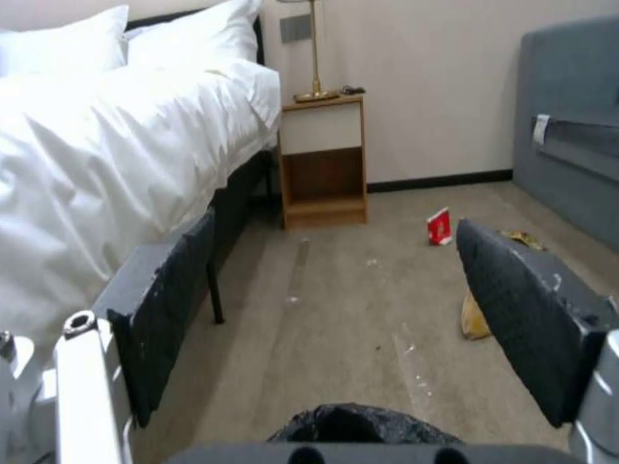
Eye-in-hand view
The depth of the point at (128, 222) is 0.47 m.
The point at (184, 9) lies at roughly 1.73 m from the camera.
From the viewpoint of this photo, the point at (112, 237) is 0.44 m away.
Looking through the camera, the point at (270, 284) is about 1.21 m away.
The point at (175, 135) is at a depth of 0.62 m.
The point at (175, 135) and the point at (414, 95) sit about 1.48 m from each other.
In camera coordinates, the point at (562, 124) has a depth of 1.29 m.
